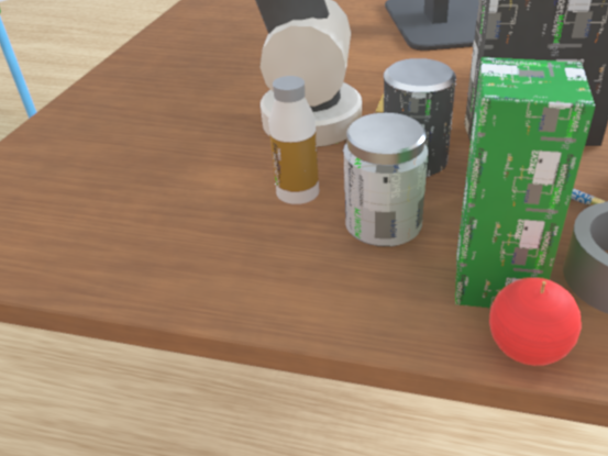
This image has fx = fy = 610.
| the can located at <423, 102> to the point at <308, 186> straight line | 14.3 cm. |
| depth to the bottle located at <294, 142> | 59.8 cm. |
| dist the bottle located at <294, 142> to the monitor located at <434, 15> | 51.3 cm. |
